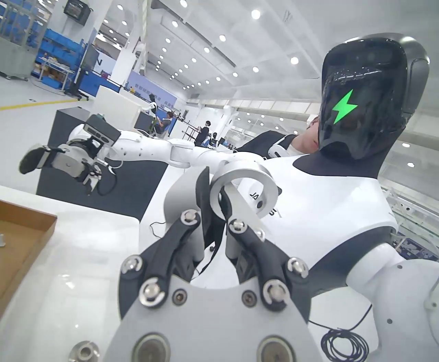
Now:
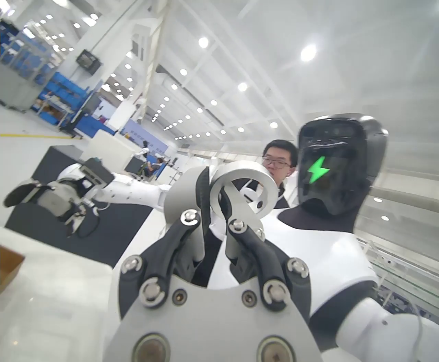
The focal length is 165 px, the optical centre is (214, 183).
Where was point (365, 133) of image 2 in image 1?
[404, 58]
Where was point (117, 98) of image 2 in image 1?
[114, 47]
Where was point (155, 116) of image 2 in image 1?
[158, 63]
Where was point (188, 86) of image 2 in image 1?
[190, 20]
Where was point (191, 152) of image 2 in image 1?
[202, 103]
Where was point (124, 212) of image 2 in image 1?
[141, 169]
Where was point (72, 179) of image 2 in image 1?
[81, 139]
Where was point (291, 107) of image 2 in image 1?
[316, 36]
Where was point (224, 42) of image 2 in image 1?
out of view
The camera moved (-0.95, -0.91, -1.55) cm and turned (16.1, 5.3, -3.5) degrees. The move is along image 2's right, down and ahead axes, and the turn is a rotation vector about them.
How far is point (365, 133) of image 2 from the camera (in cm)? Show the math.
Same point in image 1: (404, 58)
Lens distortion: too large to triangulate
Depth: about 29.2 cm
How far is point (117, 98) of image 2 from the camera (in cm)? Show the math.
Same point in image 1: (114, 47)
Lens distortion: too large to triangulate
Depth: about 668.5 cm
